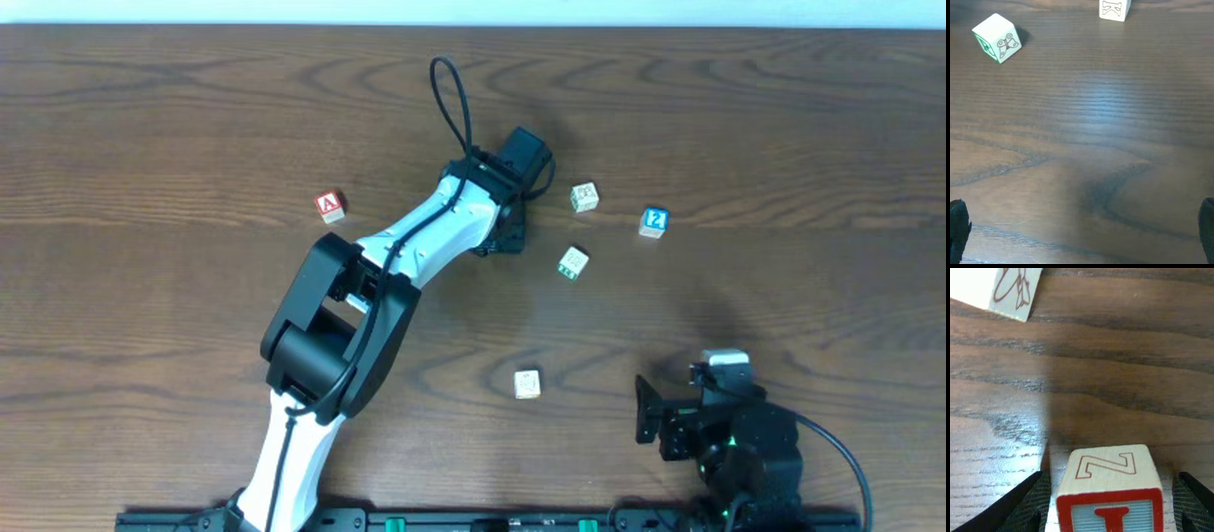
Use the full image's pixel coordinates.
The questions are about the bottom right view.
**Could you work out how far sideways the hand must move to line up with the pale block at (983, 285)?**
left 0.03 m

